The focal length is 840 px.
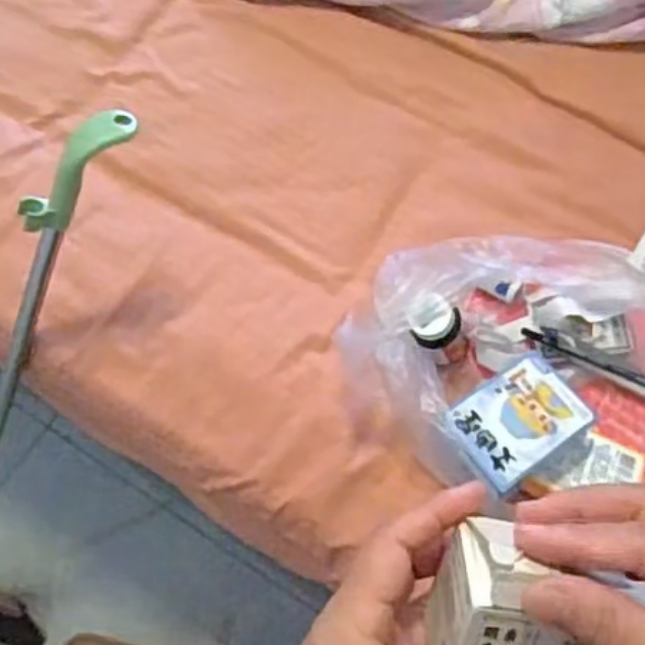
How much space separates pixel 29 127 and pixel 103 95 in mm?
87

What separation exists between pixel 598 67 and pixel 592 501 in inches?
30.10

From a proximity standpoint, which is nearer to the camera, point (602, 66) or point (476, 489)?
point (476, 489)

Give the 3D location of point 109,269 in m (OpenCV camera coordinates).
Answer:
(-0.211, -0.053, 0.832)

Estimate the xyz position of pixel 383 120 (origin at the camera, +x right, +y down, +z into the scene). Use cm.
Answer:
(6.7, -22.0, 90.2)

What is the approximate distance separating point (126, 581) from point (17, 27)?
782 millimetres

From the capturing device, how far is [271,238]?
2.824 feet

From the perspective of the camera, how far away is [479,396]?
0.717 m

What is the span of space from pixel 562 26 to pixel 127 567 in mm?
947

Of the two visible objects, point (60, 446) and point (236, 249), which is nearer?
point (236, 249)

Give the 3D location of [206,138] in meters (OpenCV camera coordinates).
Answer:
(-0.126, -0.201, 0.905)

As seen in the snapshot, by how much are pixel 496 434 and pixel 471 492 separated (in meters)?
0.384

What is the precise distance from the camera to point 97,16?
3.113ft

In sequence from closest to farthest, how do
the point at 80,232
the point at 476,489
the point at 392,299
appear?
the point at 476,489, the point at 392,299, the point at 80,232

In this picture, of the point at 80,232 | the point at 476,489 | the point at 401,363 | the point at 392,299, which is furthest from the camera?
the point at 80,232

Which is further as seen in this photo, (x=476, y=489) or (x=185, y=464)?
(x=185, y=464)

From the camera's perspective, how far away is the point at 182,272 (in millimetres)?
839

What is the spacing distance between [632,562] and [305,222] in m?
0.623

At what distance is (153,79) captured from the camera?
0.921 meters

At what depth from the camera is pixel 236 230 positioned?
2.828ft

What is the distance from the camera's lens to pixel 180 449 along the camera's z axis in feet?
2.627

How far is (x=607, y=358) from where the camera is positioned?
774 mm

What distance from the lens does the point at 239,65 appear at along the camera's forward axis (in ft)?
3.026
